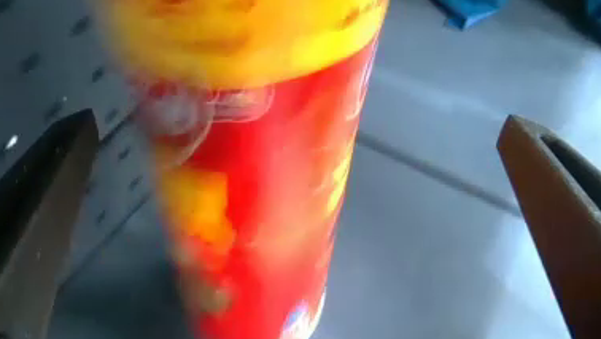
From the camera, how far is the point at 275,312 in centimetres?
19.0

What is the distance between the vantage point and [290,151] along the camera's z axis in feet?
0.40

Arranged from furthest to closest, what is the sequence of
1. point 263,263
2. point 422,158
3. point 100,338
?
point 422,158
point 100,338
point 263,263

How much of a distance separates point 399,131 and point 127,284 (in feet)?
0.57

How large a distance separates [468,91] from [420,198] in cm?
9.5

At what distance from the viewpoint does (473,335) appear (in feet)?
0.81

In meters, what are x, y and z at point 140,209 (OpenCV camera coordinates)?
(-0.084, 0.021, 0.273)

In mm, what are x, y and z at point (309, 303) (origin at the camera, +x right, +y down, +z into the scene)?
(3, 51, 204)

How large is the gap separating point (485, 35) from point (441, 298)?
210 mm

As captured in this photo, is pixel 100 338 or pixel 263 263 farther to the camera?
pixel 100 338

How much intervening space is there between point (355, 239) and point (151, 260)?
0.10 m

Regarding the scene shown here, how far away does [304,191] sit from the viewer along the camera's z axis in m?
0.14

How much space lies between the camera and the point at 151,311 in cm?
24.2

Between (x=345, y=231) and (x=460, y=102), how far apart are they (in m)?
0.12

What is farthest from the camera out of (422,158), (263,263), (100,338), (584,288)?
(422,158)

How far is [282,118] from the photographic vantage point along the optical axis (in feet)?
0.37

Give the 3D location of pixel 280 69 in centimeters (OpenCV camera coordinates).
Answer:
(-0.4, -1.9, 10.2)

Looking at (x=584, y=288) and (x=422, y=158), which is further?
(x=422, y=158)

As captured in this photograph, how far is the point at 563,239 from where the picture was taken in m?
0.10

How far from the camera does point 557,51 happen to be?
381 mm

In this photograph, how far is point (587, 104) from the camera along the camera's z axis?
35.0 cm

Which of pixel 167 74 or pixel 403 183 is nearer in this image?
pixel 167 74

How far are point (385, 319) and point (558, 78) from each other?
0.707 ft
